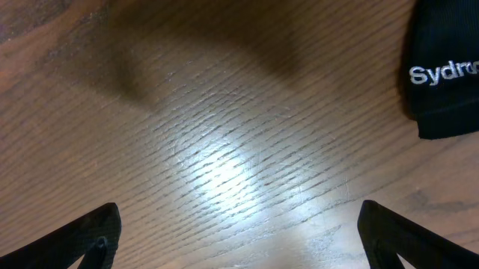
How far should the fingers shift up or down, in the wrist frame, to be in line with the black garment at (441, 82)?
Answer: up: 4.4 cm
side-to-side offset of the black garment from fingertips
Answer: right: 10.3 cm
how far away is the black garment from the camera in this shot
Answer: 12.1 cm
